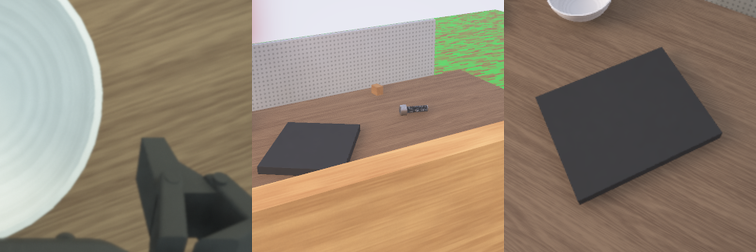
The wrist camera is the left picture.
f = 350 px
What distance is there between pixel <74, 210> and pixel <132, 10>? Answer in cm.
11.8cm
which one is more distant pixel <74, 210> or pixel <69, 69>
pixel <74, 210>
What's the camera depth reading for pixel <132, 10>? Answer in cm.
19.5cm
What's the 3D distance pixel <69, 69> to pixel <110, 39>? Answer in cm.
3.7cm
What is the depth value of pixel <110, 39>? Answer in cm.
19.5cm
distance from camera to pixel <3, 25>? Answer in cm.
17.3cm
Estimate depth: pixel <212, 30>. Answer in cm.
20.7cm
